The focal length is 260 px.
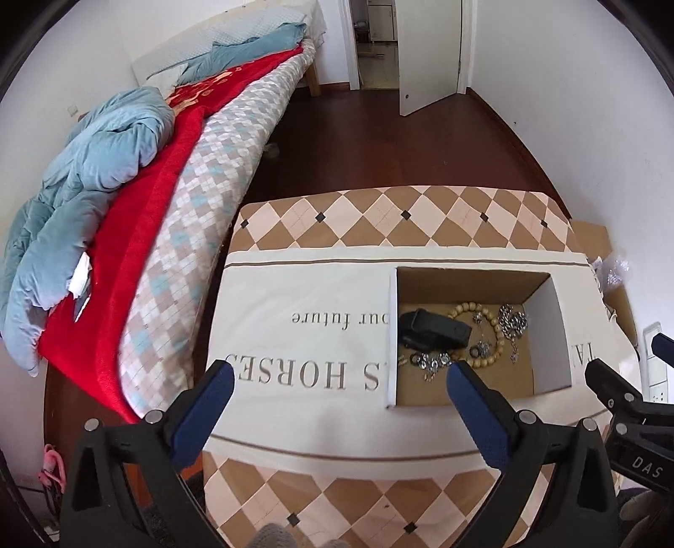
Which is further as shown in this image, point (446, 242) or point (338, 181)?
point (338, 181)

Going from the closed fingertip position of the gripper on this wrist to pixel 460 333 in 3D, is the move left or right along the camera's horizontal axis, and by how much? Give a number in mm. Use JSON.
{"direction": "right", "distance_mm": 107}

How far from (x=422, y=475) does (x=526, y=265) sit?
293mm

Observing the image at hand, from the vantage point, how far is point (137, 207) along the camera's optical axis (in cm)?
38.1

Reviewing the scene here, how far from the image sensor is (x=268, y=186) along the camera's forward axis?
1107 millimetres

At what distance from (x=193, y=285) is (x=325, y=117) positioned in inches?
59.09

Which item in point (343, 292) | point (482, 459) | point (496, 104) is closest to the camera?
point (482, 459)

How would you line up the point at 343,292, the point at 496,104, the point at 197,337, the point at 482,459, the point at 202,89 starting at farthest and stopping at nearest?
the point at 496,104 > the point at 202,89 > the point at 197,337 > the point at 343,292 > the point at 482,459

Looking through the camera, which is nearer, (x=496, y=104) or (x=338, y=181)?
(x=338, y=181)

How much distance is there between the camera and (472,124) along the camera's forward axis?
124.4cm

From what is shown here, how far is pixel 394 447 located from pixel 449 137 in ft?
4.86

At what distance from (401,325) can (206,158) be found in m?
0.53

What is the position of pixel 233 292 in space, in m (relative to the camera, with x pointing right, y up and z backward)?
(-0.140, -0.009, -0.323)

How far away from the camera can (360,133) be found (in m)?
1.25

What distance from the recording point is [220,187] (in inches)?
17.54

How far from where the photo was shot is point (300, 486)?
205 mm

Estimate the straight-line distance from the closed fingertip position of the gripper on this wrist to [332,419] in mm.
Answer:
147

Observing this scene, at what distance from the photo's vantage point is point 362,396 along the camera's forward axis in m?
0.25

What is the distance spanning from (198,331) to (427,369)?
34.2 centimetres

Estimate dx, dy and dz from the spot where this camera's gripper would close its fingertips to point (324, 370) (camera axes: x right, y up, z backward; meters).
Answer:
(-0.015, -0.055, -0.133)

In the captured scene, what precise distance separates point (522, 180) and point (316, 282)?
1.27 m

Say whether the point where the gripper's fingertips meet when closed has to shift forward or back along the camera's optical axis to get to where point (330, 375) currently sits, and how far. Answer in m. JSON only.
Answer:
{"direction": "forward", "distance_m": 0.130}

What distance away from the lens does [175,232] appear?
1.227 feet

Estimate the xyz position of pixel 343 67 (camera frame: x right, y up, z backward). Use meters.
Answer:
(0.029, 1.651, -1.440)

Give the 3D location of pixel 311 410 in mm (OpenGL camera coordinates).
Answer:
(-29, -128, -244)

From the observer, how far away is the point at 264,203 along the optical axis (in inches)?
15.64

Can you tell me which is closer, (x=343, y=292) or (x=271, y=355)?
(x=271, y=355)
